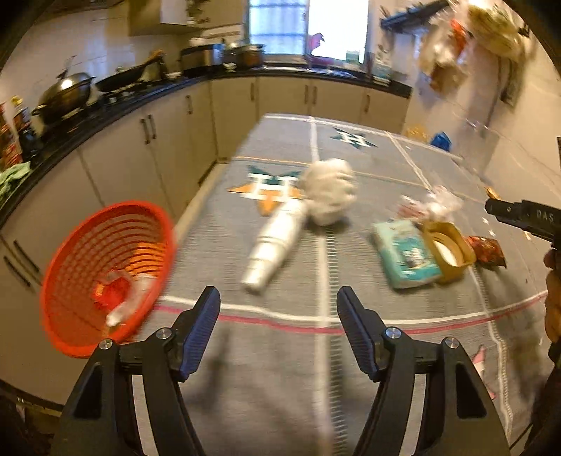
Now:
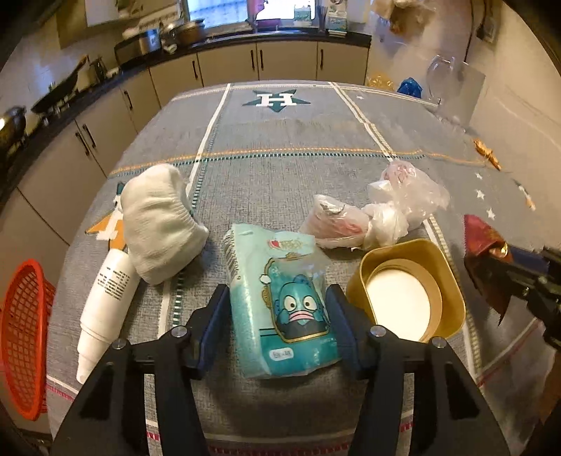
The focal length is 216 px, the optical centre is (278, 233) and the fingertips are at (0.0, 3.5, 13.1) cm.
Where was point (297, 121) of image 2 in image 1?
[373, 158]
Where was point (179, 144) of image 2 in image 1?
[294, 153]
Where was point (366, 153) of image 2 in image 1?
[416, 185]
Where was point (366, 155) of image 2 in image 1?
[416, 187]
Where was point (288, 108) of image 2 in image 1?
[363, 147]
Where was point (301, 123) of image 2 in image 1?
[375, 160]
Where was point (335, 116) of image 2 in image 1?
[395, 159]
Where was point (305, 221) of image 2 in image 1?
[394, 209]
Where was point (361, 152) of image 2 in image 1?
[413, 184]
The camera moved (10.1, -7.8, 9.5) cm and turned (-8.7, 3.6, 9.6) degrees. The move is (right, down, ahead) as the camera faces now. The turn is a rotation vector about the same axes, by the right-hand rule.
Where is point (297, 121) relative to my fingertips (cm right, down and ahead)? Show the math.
In image 1: (373, 158)
Lens distortion: too large to triangulate
Depth ≈ 25.1 cm
Right of the camera ≈ 2.4 cm
Down from the camera ≈ -14.3 cm
From the fingertips = (right, down, depth) - fingertips = (2.4, -14.3, 25.1) - (0.0, 3.5, 13.1) = (2.4, -17.8, 12.0) cm
Would closing now pinch that exact spot? no
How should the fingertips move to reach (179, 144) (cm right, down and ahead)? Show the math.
In image 1: (294, 153)
Lens distortion: too large to triangulate
Depth ≈ 22.9 cm
Right of the camera ≈ -12.2 cm
Down from the camera ≈ -10.9 cm
From the fingertips = (right, down, depth) - fingertips = (-12.2, -10.9, 22.9) - (0.0, 3.5, 13.1) = (-12.2, -14.4, 9.8) cm
Would closing now pinch that exact spot? no
